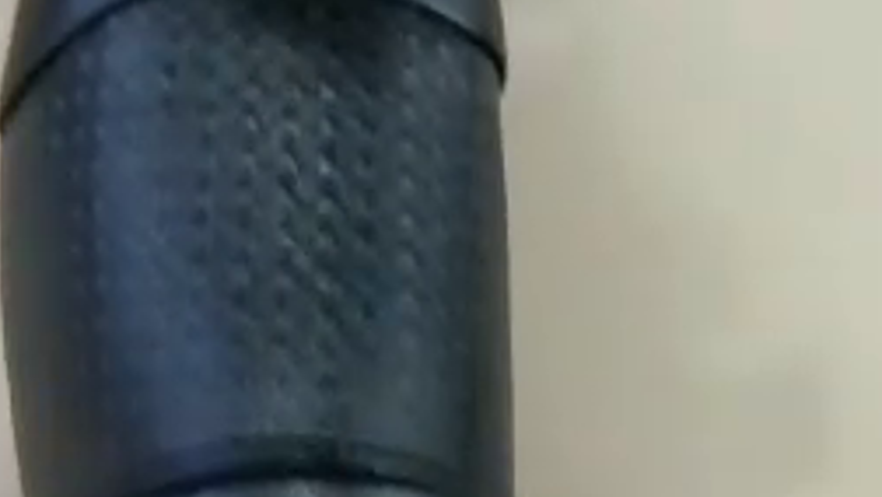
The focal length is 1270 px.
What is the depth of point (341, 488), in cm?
16.9
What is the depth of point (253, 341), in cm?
17.0
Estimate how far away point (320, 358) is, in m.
0.172
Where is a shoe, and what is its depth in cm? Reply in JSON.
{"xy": [257, 225], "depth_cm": 17.2}
